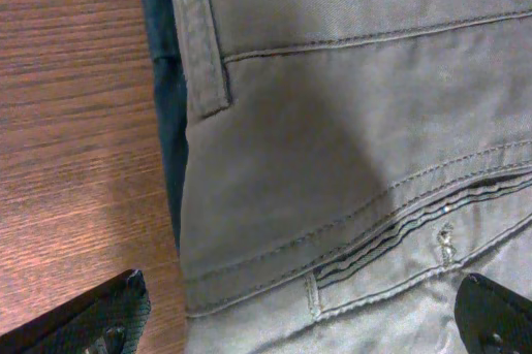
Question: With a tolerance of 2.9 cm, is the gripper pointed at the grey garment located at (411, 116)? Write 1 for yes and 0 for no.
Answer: 0

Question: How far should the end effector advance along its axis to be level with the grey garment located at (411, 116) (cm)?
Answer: 3.8 cm.

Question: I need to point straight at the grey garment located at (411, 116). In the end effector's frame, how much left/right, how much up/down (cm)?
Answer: Right by 3.7 cm, up by 4.0 cm.

